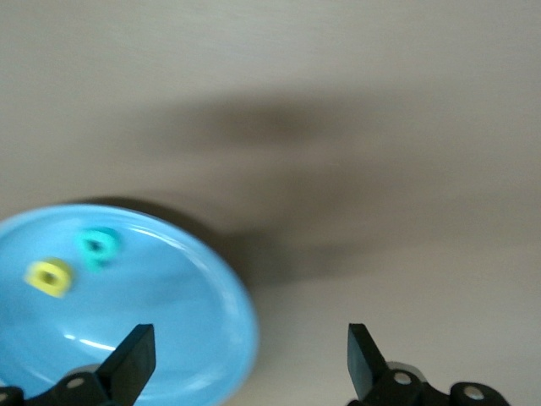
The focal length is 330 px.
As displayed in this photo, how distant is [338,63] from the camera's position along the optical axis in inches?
7.47

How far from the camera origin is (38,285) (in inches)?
8.87

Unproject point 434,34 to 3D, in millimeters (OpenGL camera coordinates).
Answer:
(92, 99, -186)

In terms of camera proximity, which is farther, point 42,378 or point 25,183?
point 42,378

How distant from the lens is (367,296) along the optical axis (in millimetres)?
256

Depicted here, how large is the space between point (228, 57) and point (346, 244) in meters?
0.15

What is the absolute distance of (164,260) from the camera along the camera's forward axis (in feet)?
0.75

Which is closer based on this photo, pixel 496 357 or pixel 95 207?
pixel 95 207

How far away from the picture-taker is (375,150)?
21.1cm

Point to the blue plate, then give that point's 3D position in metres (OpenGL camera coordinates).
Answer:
[169,296], at (-0.076, -0.066, -0.241)

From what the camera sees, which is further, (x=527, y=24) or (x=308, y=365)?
(x=308, y=365)

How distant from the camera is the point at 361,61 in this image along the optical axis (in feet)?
0.62

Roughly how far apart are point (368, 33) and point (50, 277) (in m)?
0.26

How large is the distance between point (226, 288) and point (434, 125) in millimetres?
174

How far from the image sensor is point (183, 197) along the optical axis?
0.714ft

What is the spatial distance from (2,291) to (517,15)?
370 millimetres

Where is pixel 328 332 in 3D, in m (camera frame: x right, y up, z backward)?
(0.046, -0.104, -0.269)

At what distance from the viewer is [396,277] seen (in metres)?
0.25
